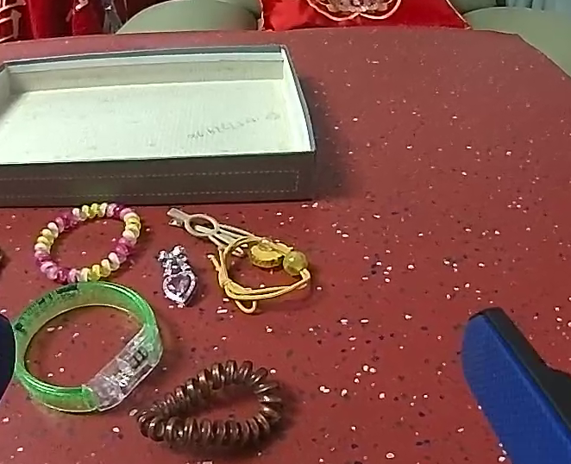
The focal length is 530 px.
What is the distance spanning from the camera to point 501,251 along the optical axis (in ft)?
1.02

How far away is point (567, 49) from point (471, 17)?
1.052 feet

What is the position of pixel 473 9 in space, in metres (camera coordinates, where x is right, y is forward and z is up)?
(0.490, 1.207, 0.548)

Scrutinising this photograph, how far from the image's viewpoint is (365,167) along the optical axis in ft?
1.26

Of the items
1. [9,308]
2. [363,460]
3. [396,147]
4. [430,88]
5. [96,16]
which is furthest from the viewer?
[96,16]

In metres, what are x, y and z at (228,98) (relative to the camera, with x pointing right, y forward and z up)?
(-0.051, 0.466, 0.120)

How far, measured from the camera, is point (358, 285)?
290 millimetres

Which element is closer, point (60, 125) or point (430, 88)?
point (60, 125)

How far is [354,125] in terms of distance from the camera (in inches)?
17.26

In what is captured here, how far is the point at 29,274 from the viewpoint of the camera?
0.28 meters

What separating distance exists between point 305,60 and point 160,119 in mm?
202

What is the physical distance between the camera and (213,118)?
437 mm

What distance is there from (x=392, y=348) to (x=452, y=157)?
201 millimetres

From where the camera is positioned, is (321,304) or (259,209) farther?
(259,209)

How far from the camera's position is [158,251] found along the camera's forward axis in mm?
306

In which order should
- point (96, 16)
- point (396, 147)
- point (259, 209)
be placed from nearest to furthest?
point (259, 209), point (396, 147), point (96, 16)

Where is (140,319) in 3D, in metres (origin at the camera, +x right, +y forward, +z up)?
(-0.072, 0.259, -0.045)

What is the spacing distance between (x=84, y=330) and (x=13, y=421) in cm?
6.3

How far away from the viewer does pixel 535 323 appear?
0.26 meters

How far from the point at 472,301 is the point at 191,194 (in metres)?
0.18

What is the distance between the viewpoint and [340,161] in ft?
1.28

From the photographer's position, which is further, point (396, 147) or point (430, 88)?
point (430, 88)

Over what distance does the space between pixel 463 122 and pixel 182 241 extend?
0.906 feet
